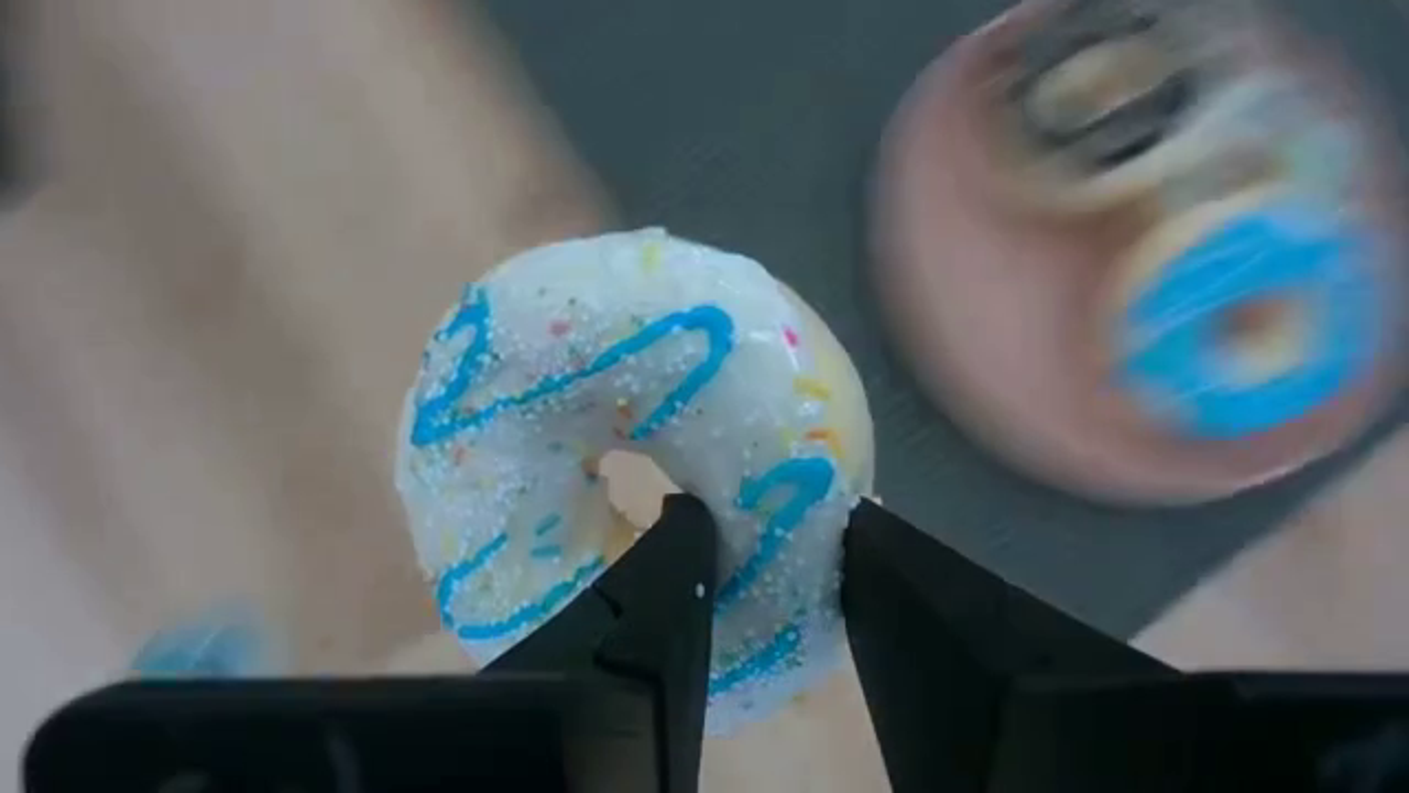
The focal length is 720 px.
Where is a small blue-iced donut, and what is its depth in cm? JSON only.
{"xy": [1249, 311], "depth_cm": 23.4}
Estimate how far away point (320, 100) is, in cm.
28.0
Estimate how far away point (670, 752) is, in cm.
6.5
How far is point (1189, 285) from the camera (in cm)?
23.7
